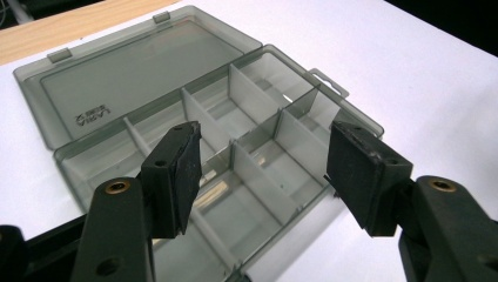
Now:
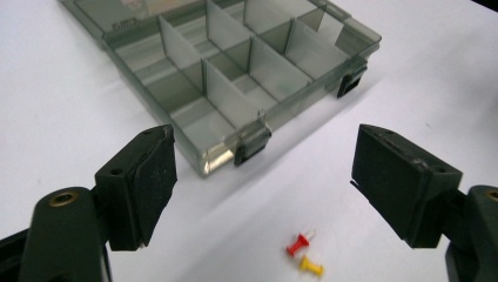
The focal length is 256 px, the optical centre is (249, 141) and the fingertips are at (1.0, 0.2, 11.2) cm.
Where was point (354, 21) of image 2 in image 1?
[351, 105]
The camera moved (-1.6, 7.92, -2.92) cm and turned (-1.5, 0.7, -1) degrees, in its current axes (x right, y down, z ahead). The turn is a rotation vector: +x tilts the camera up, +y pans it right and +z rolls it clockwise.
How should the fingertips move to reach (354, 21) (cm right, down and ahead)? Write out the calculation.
Match in image 1: (351, 105)
Lens distortion: small
With the camera's turn undone = (351, 105) rotated by (1.5, -0.7, 1) degrees = (348, 100)
Parallax in y = 100 - 21 = 79 px
Pixels from centre = 100 - 141 = -41 px
Depth = (focal length * move down - pixels from centre * move ahead) / parallax = (256 * 7.92 - (-41) * (-2.92)) / 79 = (2027.52 - 119.72) / 79 = 1907.8 / 79 = 24.1 cm
Right of the camera = (x - centre x) * depth / focal length = (354 - 249) * 24.1 / 256 = 9.9 cm
Down from the camera = (y - centre y) * depth / focal length = (21 - 141) * 24.1 / 256 = -11.3 cm
Offset = (right, down, depth) - fingertips = (9.9, -11.3, 24.1) - (1.0, 0.2, 11.2) = (8.9, -11.5, 12.9) cm
Between the fingers? no
